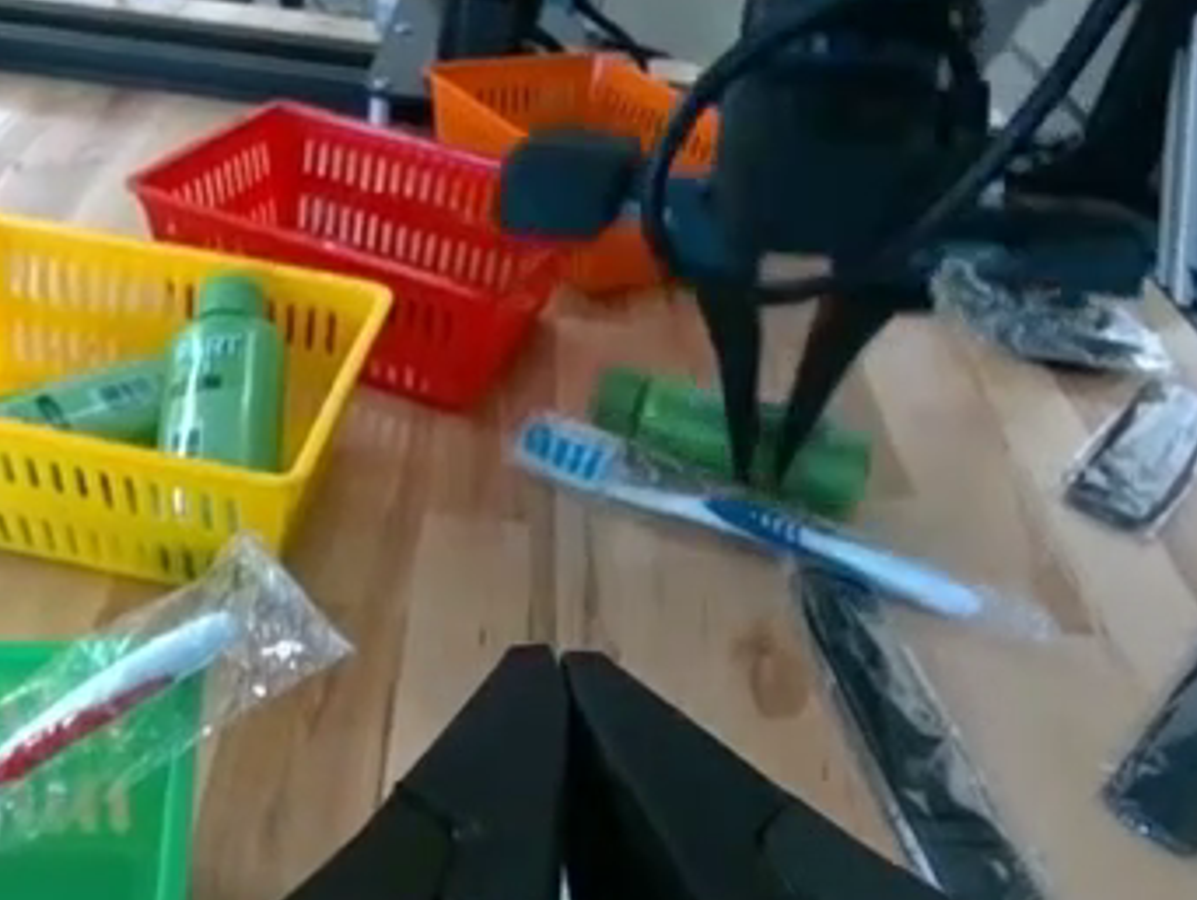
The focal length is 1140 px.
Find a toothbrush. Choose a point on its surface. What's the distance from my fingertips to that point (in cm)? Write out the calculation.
Where the fingertips would meet: pixel (557, 724), depth ≈ 11.0 cm
Toothbrush: pixel (579, 457), depth ≈ 39.7 cm
Ahead = object depth - fingertip depth = 39.7 - 11.0 = 28.7 cm
Right of the fingertips ≈ 3.4 cm
Down from the fingertips ≈ -4.3 cm
Distance = sqrt(ahead^2 + right^2 + down^2) = sqrt(28.7^2 + 3.4^2 + (-4.3)^2) = 29.2 cm
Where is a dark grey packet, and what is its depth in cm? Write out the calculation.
Location: (1139, 464)
Opposite edges: (1107, 424), (1188, 485)
Size in pixels = sqrt((1188 - 1107)^2 + (485 - 424)^2) = 101 px
Real size ≈ 3.9 cm
Distance = focal length * real size / size in pixels = 1140 * 3.9 / 101 = 44.0 cm
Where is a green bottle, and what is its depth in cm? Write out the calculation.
Location: (222, 390)
Opposite edges: (169, 363), (280, 374)
Size in pixels = sqrt((280 - 169)^2 + (374 - 363)^2) = 112 px
Real size ≈ 3.4 cm
Distance = focal length * real size / size in pixels = 1140 * 3.4 / 112 = 34.6 cm
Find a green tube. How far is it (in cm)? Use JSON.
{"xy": [106, 404], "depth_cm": 35.6}
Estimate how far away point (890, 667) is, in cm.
33.9
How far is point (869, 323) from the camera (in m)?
0.335
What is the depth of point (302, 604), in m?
0.228
